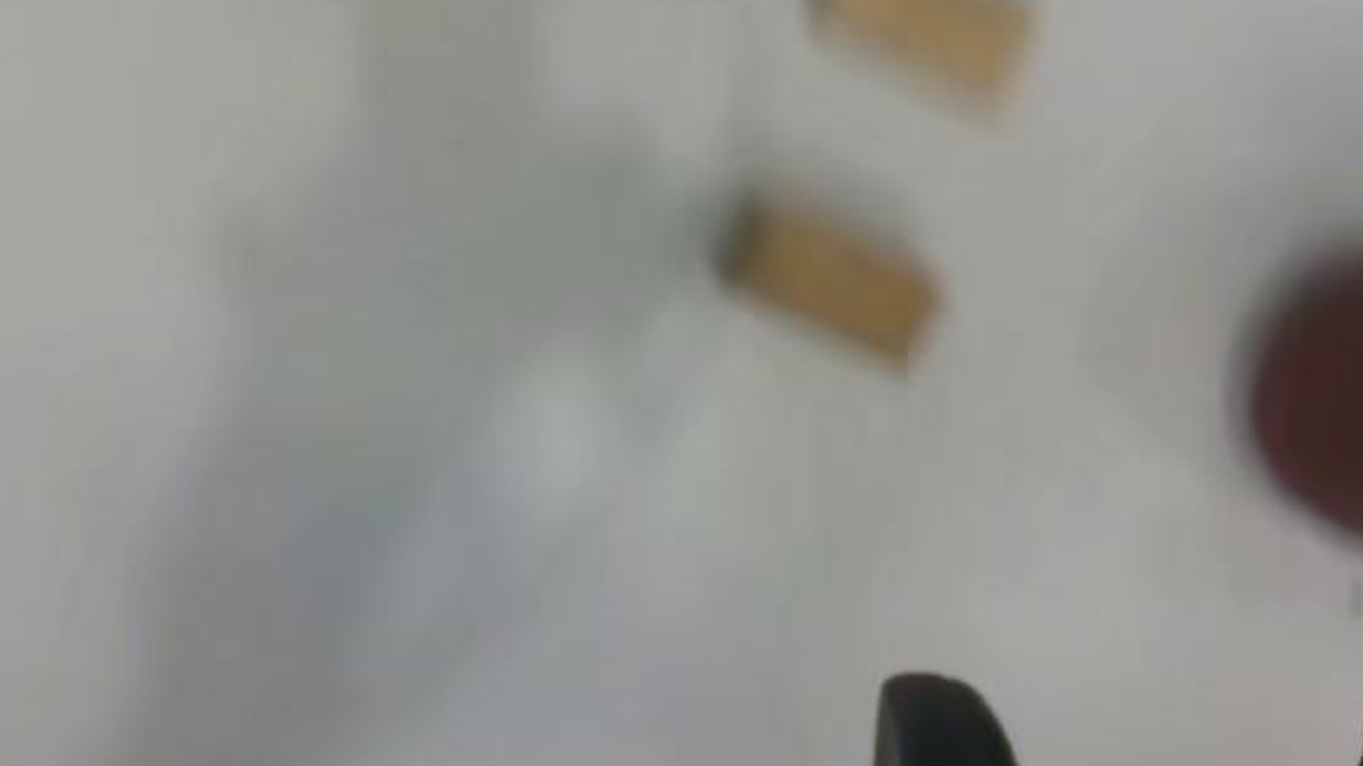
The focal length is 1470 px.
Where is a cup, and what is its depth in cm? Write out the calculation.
Pixel: (1311, 393)
Endpoints: (1310, 275), (1310, 507)
Size in pixels = 507 − 275 = 232 px
True size ≈ 7.9 cm
Depth = focal length × true size ÷ size in pixels = 1470 × 7.9 ÷ 232 = 50.1 cm
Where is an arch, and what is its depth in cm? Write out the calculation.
Pixel: (829, 283)
Endpoints: (733, 227), (928, 322)
Size in pixels = √((928 − 733)² + (322 − 227)²) = 217 px
True size ≈ 7.0 cm
Depth = focal length × true size ÷ size in pixels = 1470 × 7.0 ÷ 217 = 47.4 cm
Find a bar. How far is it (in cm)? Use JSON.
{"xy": [925, 8], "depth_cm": 47.3}
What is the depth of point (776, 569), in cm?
50.5
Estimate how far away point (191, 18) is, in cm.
45.2
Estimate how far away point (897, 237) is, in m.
0.487
